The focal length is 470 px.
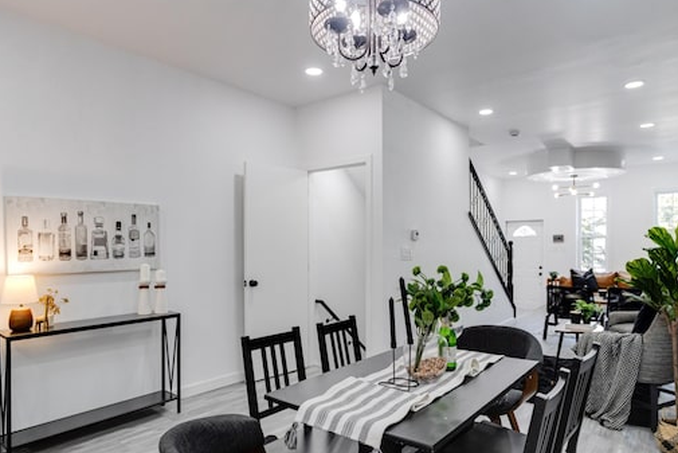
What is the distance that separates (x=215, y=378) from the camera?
170 inches

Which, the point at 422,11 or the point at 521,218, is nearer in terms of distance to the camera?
the point at 422,11

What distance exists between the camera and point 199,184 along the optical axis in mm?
4259

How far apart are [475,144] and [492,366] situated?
531 cm

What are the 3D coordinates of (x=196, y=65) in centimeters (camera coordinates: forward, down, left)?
(404, -140, 123)

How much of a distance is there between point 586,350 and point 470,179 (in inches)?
147

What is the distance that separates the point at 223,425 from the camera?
58.0 inches

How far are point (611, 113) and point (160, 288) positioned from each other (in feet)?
17.3

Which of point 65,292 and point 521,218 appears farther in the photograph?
point 521,218

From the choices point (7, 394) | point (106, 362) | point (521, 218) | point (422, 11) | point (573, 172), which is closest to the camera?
point (422, 11)

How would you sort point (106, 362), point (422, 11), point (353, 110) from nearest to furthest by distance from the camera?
point (422, 11), point (106, 362), point (353, 110)

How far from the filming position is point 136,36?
3.50 metres

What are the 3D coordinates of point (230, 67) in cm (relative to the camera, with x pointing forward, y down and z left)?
(410, -139, 95)

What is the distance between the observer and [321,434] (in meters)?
2.19

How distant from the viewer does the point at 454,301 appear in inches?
86.1

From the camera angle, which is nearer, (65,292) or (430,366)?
(430,366)

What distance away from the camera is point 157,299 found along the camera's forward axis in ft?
12.2

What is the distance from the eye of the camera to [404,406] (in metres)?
1.80

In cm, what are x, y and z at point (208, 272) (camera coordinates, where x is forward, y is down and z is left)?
(430, 42, 120)

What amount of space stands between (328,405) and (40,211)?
2.63 metres

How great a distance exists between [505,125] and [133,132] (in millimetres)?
4507

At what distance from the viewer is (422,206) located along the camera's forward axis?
517 cm

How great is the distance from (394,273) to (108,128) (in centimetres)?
283
